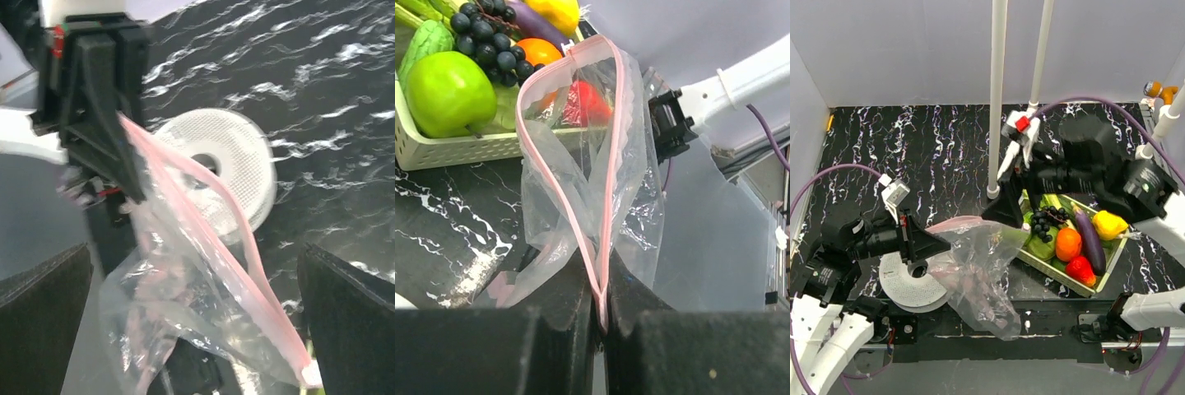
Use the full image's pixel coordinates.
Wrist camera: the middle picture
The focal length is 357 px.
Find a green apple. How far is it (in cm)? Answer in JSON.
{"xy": [451, 92], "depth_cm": 29.9}
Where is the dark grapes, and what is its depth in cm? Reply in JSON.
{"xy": [481, 37], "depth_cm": 32.6}
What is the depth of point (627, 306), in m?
0.076
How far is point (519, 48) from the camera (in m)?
0.352
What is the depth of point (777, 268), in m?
0.893
